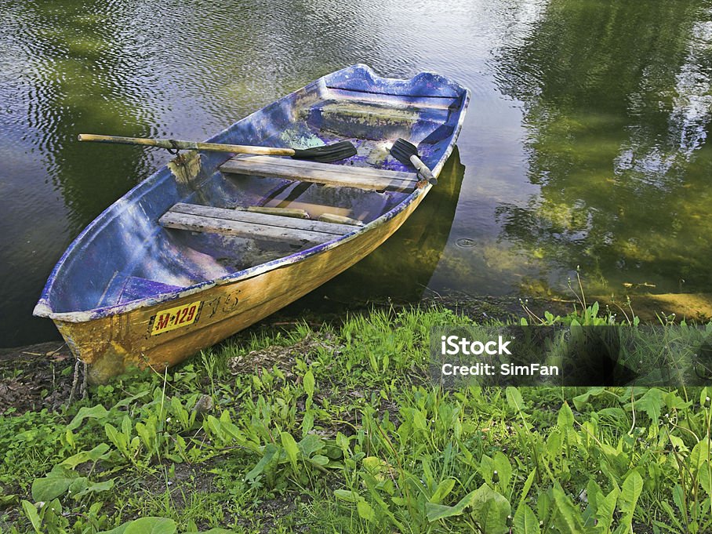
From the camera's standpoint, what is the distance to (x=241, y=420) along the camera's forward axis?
2.79 m

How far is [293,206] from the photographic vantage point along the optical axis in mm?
5395

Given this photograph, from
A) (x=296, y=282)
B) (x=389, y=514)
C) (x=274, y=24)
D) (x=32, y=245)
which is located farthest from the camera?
(x=274, y=24)

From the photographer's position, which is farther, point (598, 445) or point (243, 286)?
point (243, 286)

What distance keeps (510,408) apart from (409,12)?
34.7ft

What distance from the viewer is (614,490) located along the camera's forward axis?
5.78ft

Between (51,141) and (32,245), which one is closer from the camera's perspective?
(32,245)

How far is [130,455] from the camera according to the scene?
8.62 feet

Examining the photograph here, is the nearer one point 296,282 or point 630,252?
point 296,282

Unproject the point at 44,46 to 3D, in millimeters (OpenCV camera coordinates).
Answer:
(-4585, -3241, 9365)

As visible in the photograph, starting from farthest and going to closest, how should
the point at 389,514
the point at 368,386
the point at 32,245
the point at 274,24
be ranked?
the point at 274,24
the point at 32,245
the point at 368,386
the point at 389,514

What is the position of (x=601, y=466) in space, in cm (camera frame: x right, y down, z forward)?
(80, 66, 210)

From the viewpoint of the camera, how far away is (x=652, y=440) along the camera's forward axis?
90.1 inches

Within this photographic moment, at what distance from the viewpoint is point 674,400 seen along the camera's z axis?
2.44 m

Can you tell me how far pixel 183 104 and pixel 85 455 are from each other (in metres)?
5.99

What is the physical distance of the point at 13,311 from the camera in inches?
174

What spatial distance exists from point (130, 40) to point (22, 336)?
697 cm

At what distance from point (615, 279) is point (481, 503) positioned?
369 cm

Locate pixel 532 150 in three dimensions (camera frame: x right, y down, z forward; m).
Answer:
(1.97, -1.30, 7.14)

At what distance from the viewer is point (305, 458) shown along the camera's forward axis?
2378 mm

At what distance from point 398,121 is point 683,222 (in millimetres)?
2943

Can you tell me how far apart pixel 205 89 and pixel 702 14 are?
31.8 feet

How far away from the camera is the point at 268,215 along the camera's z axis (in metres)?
4.62
